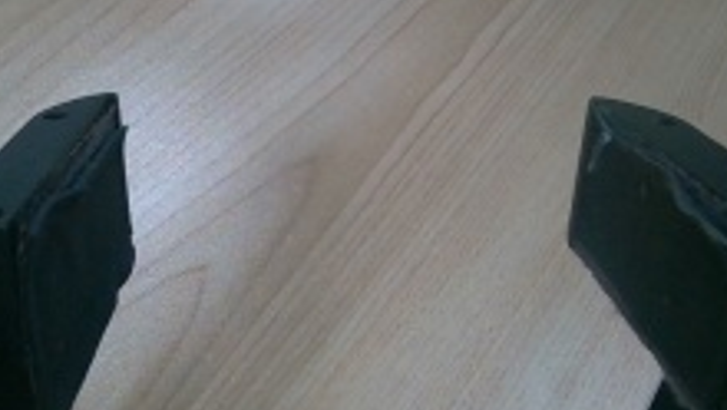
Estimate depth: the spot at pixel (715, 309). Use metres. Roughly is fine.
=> approx. 0.08 metres
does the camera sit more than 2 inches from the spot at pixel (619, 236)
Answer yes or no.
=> yes
